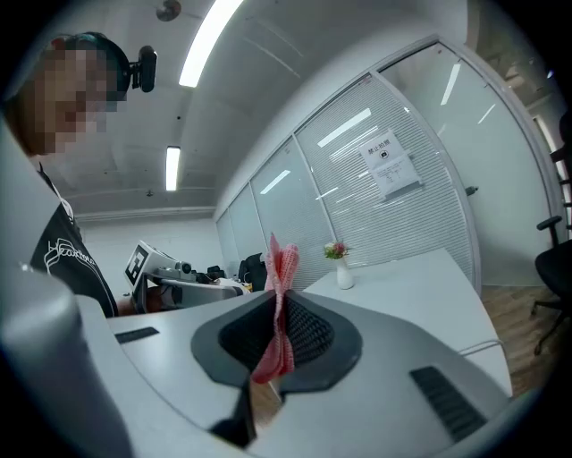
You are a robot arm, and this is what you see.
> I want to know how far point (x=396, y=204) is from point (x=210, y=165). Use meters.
Approximately 3.78 m.
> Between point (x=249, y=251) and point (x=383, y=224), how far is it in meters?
Roughly 2.26 m in a straight line.
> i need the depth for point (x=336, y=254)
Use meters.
Approximately 0.81 m.
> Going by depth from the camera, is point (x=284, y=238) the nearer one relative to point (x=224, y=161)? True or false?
true
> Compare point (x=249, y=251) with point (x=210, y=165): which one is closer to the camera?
I'd say point (x=249, y=251).
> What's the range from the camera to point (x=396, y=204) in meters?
It's roughly 0.88 m from the lens.
